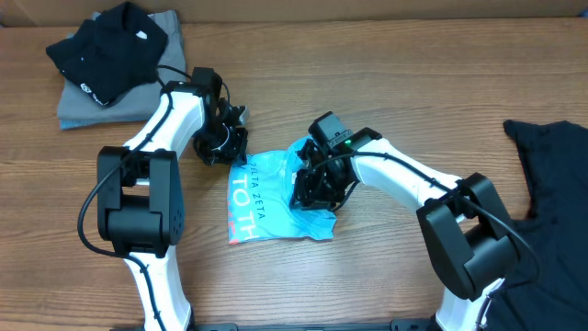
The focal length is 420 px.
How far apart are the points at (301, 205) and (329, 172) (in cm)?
9.7
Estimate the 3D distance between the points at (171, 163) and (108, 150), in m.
0.083
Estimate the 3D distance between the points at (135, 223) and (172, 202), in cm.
5.2
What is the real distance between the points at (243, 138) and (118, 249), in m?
0.360
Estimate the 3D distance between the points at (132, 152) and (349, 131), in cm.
36.6
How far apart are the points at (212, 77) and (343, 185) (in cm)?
31.9
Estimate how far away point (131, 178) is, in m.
0.552
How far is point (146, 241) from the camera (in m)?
0.529
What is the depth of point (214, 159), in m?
0.852
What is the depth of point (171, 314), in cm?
63.4
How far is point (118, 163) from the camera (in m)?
0.508
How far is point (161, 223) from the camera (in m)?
0.520
